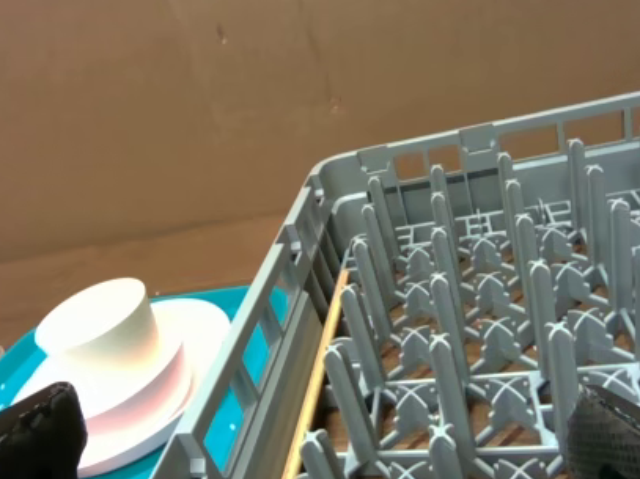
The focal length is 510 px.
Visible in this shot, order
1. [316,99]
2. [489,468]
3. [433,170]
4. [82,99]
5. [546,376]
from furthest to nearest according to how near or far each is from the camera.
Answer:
1. [82,99]
2. [316,99]
3. [433,170]
4. [546,376]
5. [489,468]

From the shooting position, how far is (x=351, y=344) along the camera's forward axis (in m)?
0.343

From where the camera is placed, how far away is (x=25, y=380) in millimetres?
483

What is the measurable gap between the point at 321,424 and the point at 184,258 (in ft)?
1.199

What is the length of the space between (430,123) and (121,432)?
0.429 m

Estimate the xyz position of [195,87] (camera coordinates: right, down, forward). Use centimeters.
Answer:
(-14.8, -18.2, 60.4)

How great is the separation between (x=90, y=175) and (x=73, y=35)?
186 millimetres

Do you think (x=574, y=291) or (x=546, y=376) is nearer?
(x=546, y=376)

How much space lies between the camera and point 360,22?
53.1cm

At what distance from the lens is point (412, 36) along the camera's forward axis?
52.8 centimetres

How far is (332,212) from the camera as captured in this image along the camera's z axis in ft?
1.569

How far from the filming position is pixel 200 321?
42.9 centimetres

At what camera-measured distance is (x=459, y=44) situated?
1.713ft

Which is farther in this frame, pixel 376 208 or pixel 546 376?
pixel 376 208

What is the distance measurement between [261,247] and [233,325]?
32.1 cm

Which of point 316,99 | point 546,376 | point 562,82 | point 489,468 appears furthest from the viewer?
point 316,99

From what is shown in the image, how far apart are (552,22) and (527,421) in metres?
0.400

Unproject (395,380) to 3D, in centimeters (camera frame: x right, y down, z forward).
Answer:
(4.8, 8.9, 32.6)

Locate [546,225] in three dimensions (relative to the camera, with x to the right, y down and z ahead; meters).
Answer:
(0.194, -0.012, 0.435)

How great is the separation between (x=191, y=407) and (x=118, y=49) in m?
0.511

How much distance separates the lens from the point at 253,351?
42.1 centimetres

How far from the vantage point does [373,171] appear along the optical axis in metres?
0.478

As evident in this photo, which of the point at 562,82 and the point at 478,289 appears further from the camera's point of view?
the point at 562,82
